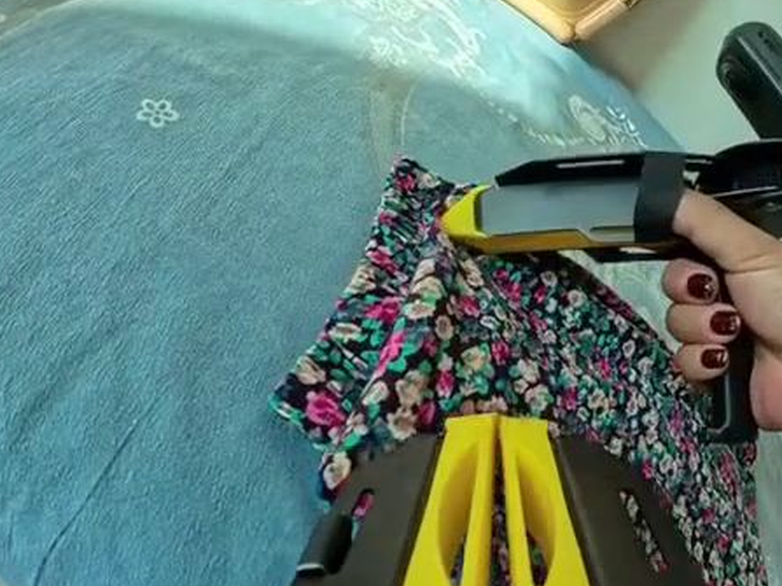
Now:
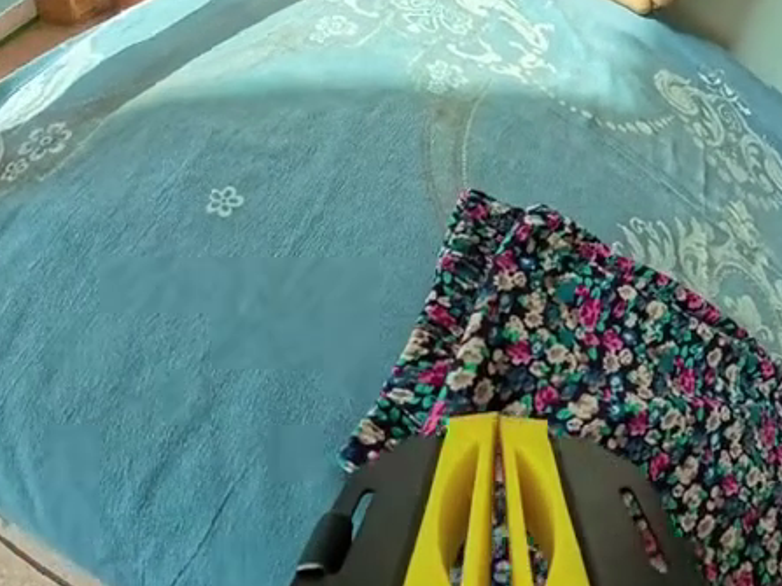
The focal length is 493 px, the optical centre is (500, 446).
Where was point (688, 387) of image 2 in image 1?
[607, 373]
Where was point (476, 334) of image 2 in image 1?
[431, 275]
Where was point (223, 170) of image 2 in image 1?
[160, 83]
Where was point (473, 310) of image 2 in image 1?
[419, 259]
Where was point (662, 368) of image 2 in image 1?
[583, 352]
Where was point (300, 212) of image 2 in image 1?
[237, 140]
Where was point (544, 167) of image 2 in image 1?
[473, 154]
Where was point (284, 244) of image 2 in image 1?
[217, 167]
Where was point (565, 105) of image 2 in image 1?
[494, 106]
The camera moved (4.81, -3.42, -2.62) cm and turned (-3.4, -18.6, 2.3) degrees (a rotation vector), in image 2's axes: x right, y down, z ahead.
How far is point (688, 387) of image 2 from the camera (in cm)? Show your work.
In image 1: (607, 373)
Lens distortion: too large to triangulate
Estimated depth ≈ 30.9 cm
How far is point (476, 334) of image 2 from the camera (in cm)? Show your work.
In image 1: (431, 275)
Lens distortion: small
With the camera's turn undone = (431, 275) rotated by (3.4, 18.6, -2.3) degrees = (585, 240)
Parallax in x = 585 - 476 = 109 px
Pixels from centre = 585 - 500 = 85 px
Depth = (focal length · move right - pixels from centre · move ahead) / parallax = (493 · 4.81 - 85 · (-2.62)) / 109 = (2371.33 - (-222.7)) / 109 = 2594.03 / 109 = 23.8 cm
